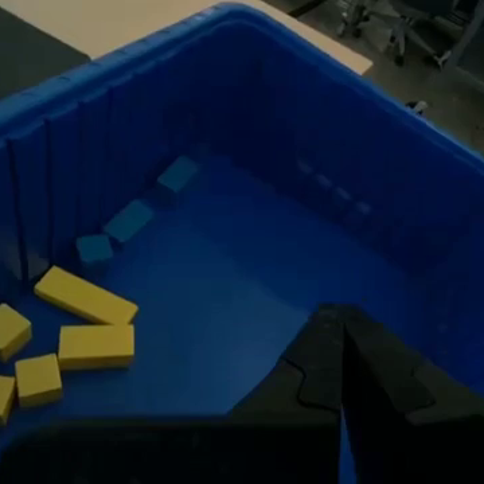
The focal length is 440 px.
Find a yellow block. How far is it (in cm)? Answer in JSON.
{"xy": [69, 291], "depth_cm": 39.8}
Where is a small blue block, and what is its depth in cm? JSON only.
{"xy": [179, 174], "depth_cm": 53.5}
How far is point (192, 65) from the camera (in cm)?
44.5
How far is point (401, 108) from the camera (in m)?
0.49
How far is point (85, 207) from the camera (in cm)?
40.7
